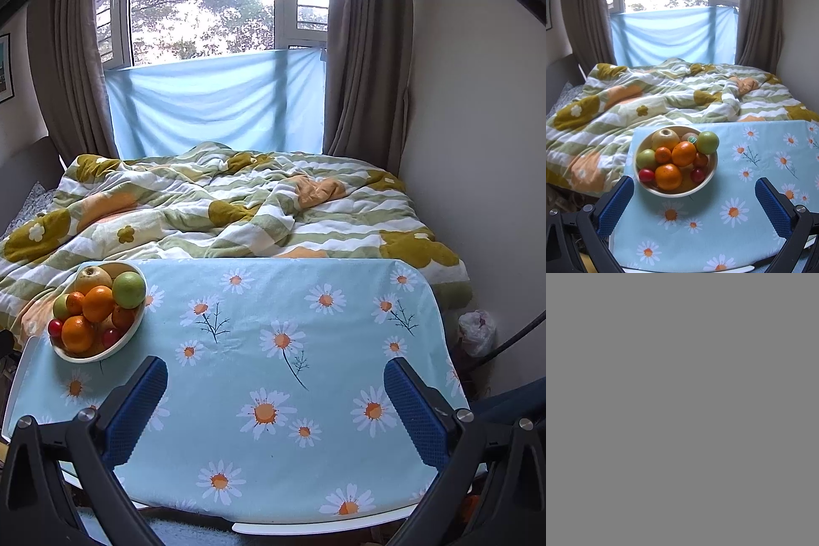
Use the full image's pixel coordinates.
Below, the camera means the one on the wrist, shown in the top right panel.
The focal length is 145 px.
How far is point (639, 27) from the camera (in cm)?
108.1
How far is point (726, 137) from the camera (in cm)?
41.5
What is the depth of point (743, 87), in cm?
91.1
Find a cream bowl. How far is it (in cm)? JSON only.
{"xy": [711, 173], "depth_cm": 29.8}
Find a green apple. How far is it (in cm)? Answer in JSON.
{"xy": [707, 142], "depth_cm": 31.5}
